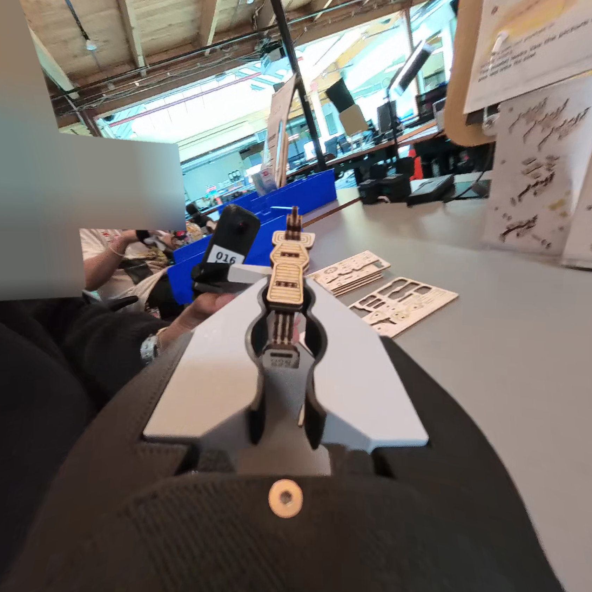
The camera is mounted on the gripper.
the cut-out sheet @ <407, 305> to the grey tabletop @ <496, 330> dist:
9 centimeters
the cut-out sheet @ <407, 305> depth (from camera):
33 centimeters
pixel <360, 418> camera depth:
7 centimeters
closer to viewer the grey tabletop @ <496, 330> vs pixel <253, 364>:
Pixel <253, 364>
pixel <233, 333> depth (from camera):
9 centimeters
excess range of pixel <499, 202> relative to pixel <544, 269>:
5 centimeters
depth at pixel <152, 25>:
434 centimeters
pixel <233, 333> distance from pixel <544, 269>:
35 centimeters
